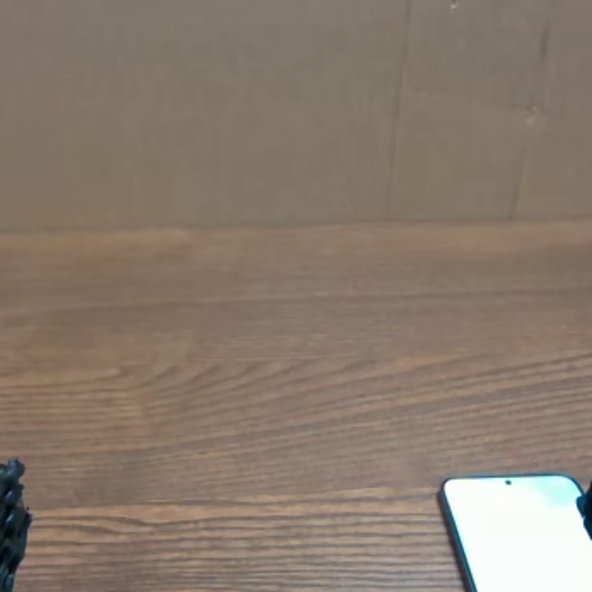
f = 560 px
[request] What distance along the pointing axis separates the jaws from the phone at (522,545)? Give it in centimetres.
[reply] approx. 11.7cm
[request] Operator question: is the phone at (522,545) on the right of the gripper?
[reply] yep
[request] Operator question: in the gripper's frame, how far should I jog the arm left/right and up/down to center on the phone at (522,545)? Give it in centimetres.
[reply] right by 11.3cm, then down by 15.3cm
